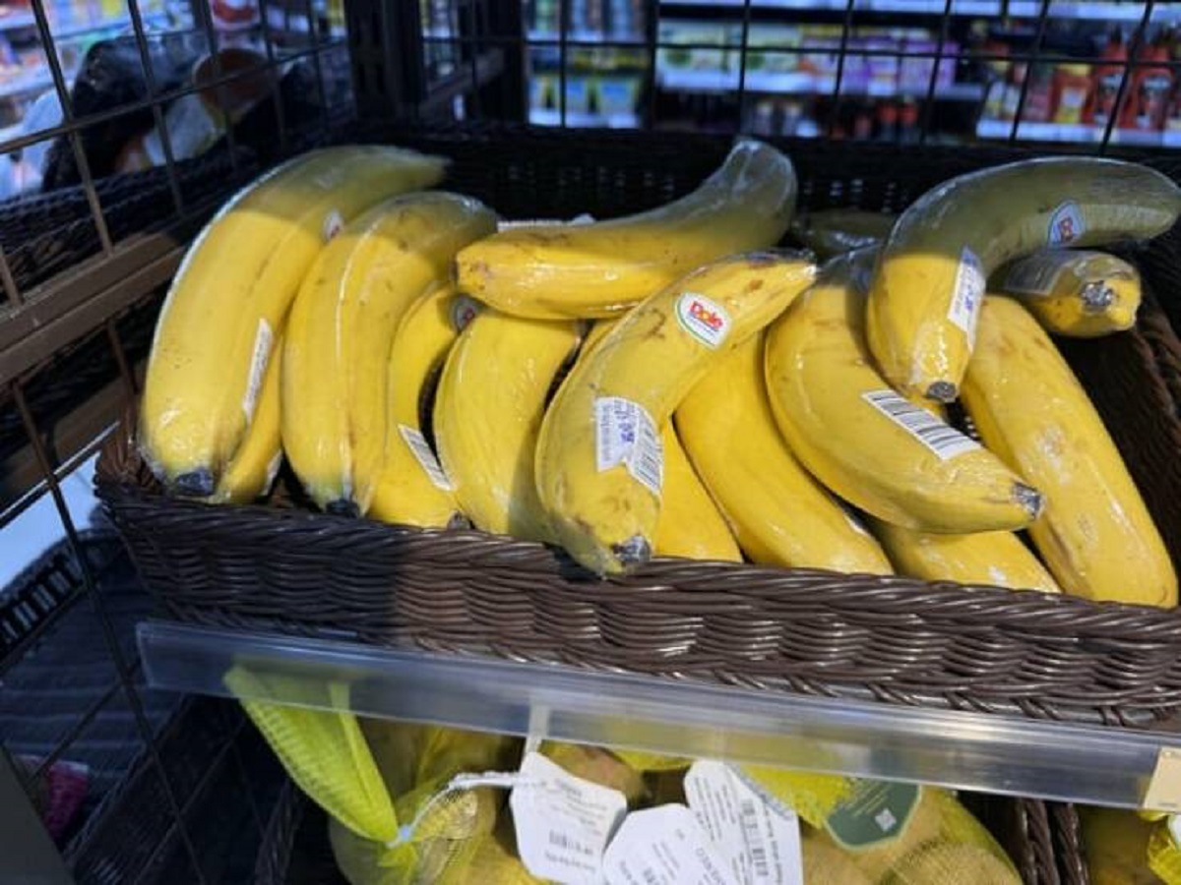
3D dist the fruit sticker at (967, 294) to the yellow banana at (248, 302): 30.1cm.
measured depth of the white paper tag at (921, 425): 52.7cm.
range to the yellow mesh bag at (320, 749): 62.3cm.
